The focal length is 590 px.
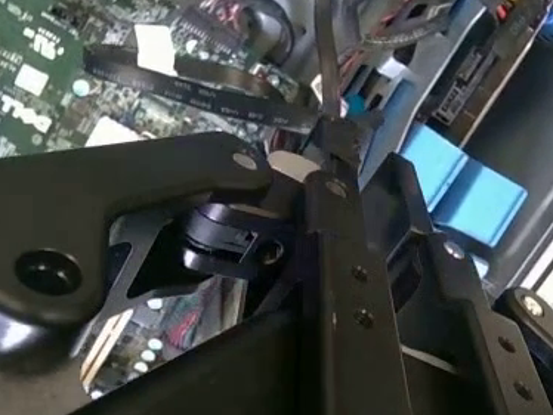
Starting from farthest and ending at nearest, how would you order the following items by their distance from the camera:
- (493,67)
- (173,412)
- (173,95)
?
1. (493,67)
2. (173,95)
3. (173,412)

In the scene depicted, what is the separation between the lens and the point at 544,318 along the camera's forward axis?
0.110 metres

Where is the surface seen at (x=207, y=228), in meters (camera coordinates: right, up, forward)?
(-0.012, -0.004, 0.104)

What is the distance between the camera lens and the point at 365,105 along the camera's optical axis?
0.875ft

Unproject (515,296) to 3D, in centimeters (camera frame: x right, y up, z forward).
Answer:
(4.8, -1.8, 11.3)

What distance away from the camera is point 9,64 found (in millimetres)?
315

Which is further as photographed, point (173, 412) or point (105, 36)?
point (105, 36)

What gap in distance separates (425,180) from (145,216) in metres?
0.140

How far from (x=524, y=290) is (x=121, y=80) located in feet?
0.438

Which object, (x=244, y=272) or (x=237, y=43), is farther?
(x=237, y=43)

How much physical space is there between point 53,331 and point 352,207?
0.062 meters

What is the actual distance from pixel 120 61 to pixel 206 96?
3.6 centimetres

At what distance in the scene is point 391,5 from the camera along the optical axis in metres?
0.267

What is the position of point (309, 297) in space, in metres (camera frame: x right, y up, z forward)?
(0.005, -0.014, 0.088)

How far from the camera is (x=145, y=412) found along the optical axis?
0.066 metres

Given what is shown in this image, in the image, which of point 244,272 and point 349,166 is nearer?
point 244,272

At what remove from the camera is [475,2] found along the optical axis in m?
0.207

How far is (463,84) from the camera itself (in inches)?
8.05

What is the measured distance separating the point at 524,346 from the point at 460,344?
0.036ft

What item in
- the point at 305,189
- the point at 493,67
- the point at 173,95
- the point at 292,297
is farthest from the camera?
the point at 493,67

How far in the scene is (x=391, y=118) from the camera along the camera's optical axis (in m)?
0.232

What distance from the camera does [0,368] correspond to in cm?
6.8

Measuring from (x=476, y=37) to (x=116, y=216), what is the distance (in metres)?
0.163
